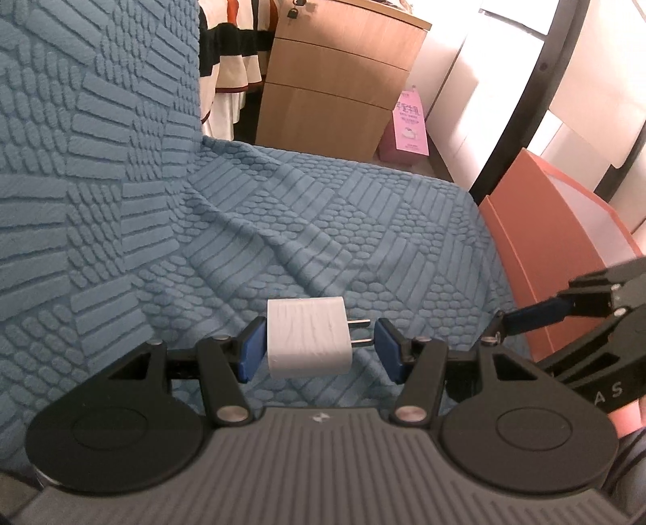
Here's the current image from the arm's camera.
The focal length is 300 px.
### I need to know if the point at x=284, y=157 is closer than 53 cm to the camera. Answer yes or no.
yes

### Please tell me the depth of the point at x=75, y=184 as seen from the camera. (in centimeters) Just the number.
11

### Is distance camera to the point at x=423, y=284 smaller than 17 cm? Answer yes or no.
no

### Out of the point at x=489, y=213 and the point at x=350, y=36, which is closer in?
point at x=489, y=213

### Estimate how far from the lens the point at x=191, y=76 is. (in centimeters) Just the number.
23

